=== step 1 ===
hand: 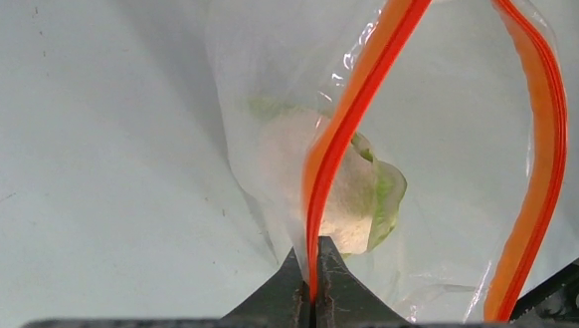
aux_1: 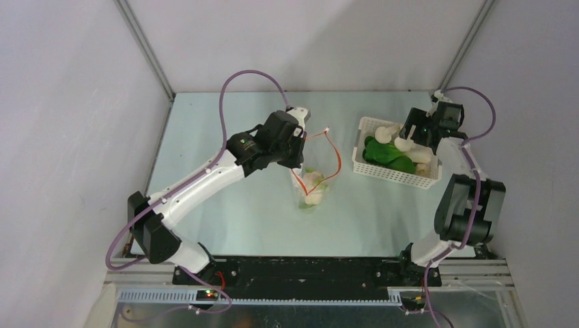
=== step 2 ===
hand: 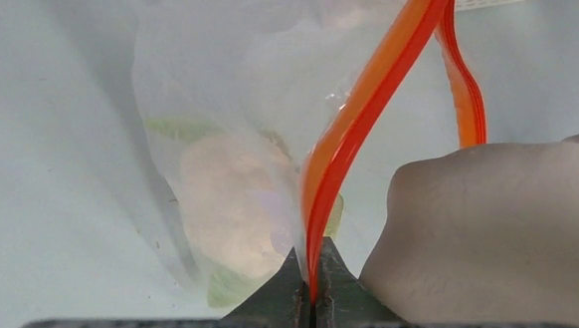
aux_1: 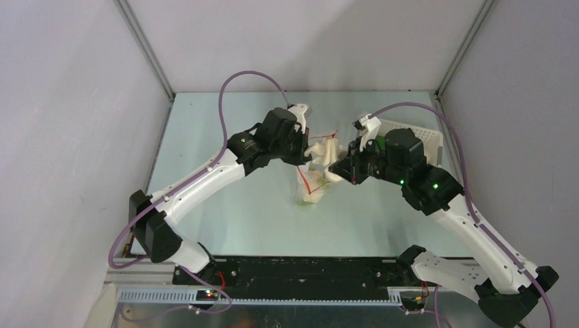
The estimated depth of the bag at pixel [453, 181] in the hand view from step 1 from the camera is 15.2 inches.
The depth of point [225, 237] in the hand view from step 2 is 14.1 inches.
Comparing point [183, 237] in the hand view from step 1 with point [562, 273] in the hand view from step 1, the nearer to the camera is point [183, 237] in the hand view from step 1.
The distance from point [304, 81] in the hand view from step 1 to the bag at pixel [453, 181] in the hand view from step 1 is 6.5 inches.
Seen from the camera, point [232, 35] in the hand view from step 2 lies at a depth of 14.5 inches.
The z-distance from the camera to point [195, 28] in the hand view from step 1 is 13.9 inches.
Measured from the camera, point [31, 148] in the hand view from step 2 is 12.7 inches away.
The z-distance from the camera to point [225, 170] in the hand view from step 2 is 14.1 inches.
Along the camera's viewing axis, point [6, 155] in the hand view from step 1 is 13.1 inches out.
